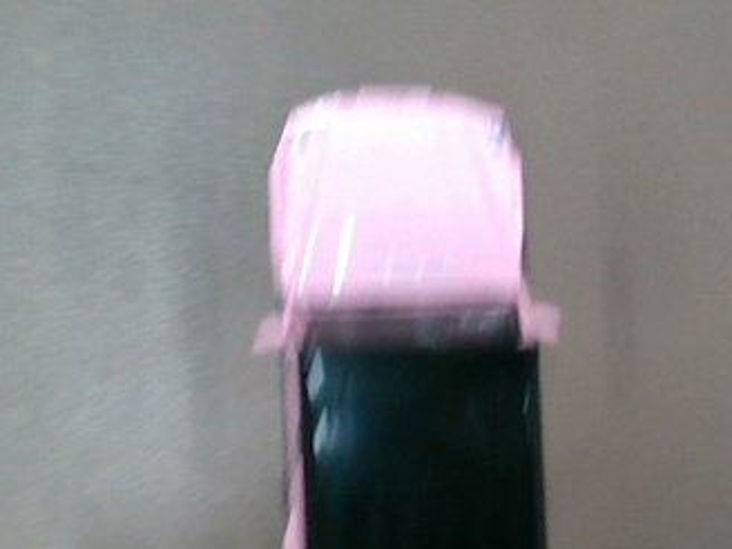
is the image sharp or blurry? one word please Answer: blurry
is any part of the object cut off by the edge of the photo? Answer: yes, it runs off the bottom edge.
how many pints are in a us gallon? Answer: there are 8 pints in a us gallon.
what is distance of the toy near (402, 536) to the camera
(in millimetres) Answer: 133 mm
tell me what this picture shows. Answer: a pink toy car with a dark top, seen from above on a plain greyish surface.
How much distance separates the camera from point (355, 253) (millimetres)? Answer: 142 mm
